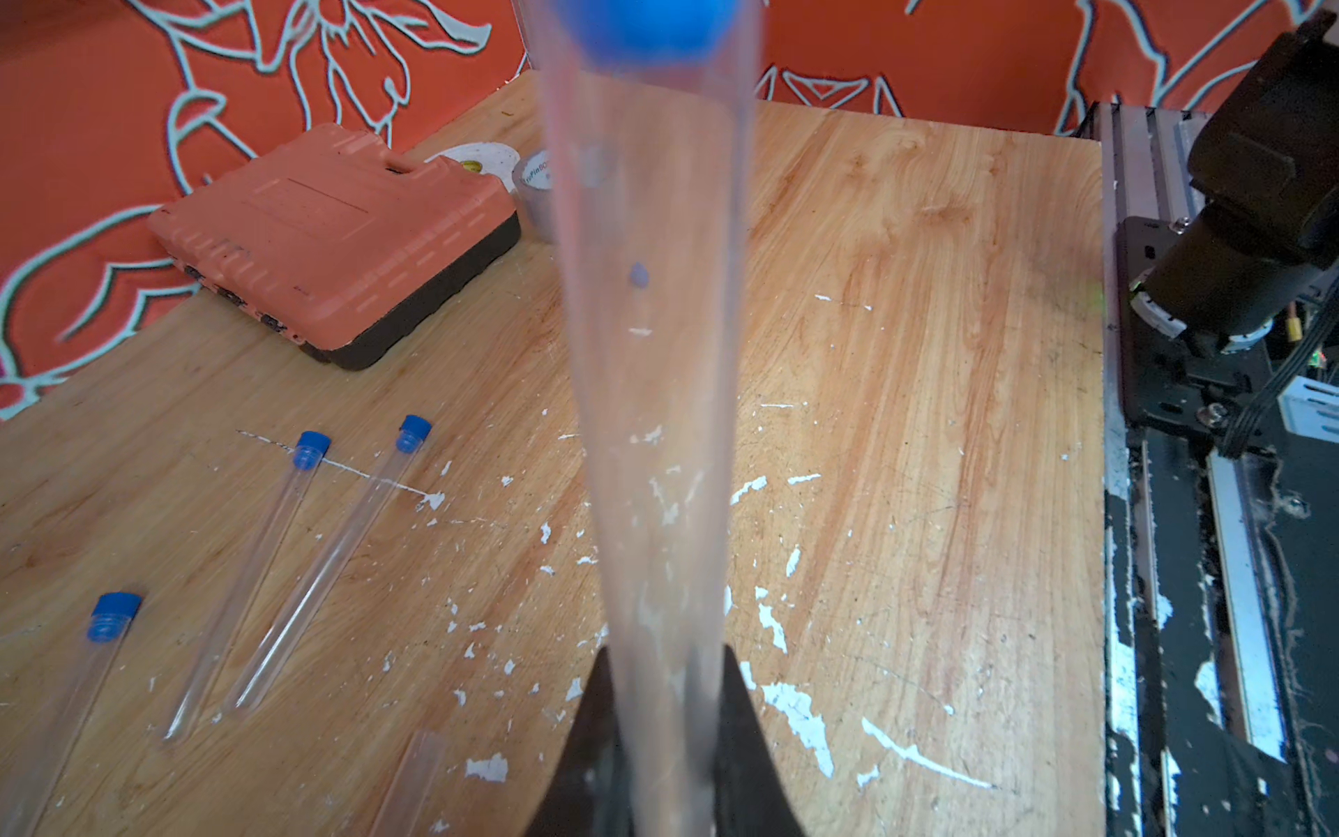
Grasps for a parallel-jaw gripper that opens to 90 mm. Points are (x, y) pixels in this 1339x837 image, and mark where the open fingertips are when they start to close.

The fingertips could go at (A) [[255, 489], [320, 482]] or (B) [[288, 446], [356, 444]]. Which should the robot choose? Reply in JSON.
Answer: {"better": "B", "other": "misses"}

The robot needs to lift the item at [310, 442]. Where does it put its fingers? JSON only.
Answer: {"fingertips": [[280, 448], [354, 459]]}

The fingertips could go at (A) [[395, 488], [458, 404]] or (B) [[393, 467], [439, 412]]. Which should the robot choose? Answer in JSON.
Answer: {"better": "B", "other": "slips"}

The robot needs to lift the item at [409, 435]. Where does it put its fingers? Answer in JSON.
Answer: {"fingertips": [[394, 430], [434, 445]]}

